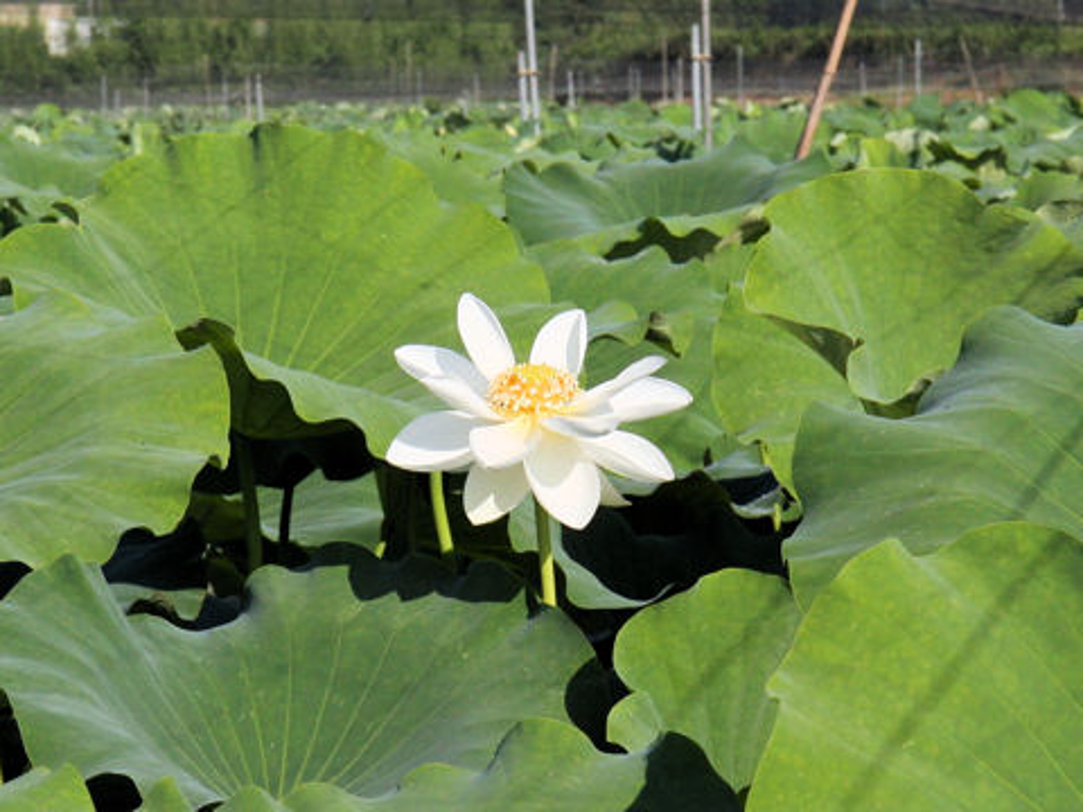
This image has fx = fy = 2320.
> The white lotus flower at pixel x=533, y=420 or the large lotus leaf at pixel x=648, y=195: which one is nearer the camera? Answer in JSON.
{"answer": "white lotus flower"}
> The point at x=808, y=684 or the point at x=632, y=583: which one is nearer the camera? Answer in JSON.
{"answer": "point at x=808, y=684"}
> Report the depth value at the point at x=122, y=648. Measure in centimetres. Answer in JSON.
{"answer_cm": 160}
